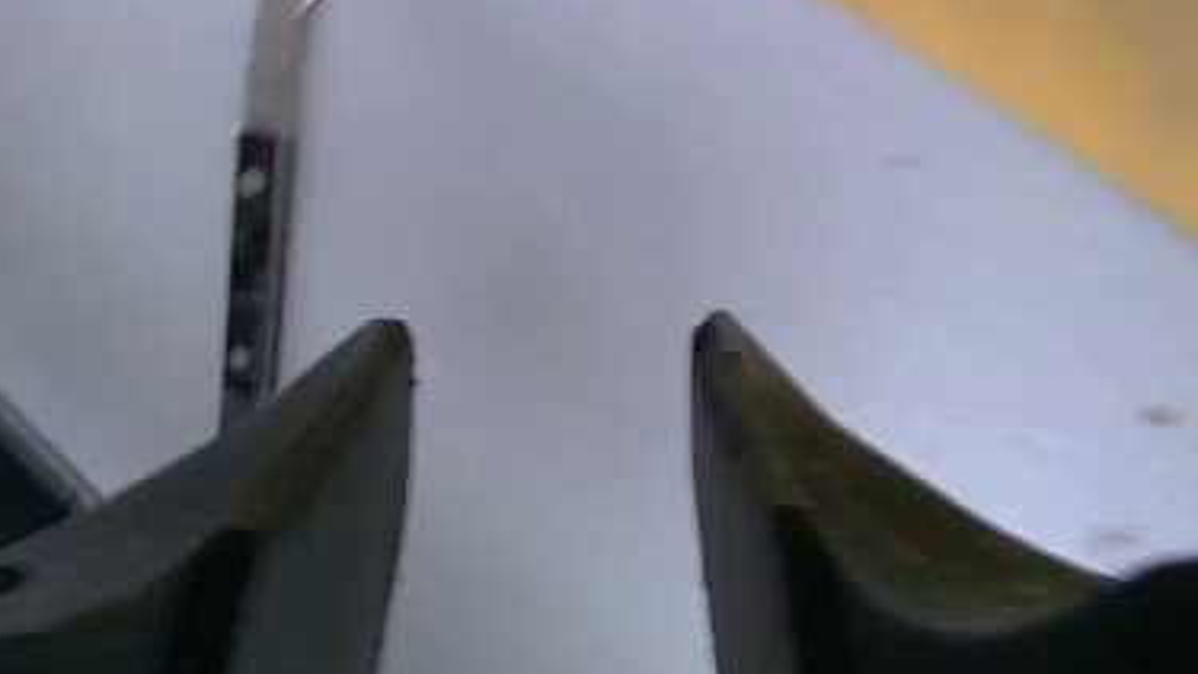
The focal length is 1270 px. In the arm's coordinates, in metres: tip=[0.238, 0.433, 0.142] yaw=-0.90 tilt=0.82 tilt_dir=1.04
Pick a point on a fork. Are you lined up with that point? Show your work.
Fork: at (276, 30)
Where the gripper would land, going straight down: (777, 210)
Error right in the picture: about -0.113 m
Error up in the picture: about 0.038 m
Picture right, in the arm's axes = (cos(yaw), sin(yaw)) = (cos(-0.90), sin(-0.90)) = (0.622, -0.783)
Picture up, in the arm's axes = (-sin(yaw), cos(yaw)) = (0.783, 0.622)
Move = error right * picture right + error up * picture up = -0.113 * (0.622, -0.783) + 0.038 * (0.783, 0.622) = (-0.041, 0.112) m
Goal = tip + move = (0.238, 0.433) + (-0.041, 0.112) = (0.197, 0.545) m
Distance to move = sqrt((-0.041)^2 + 0.112^2) = 0.119 m
Lined up (within 0.02 m)? 0.119 >= 0.02, so no
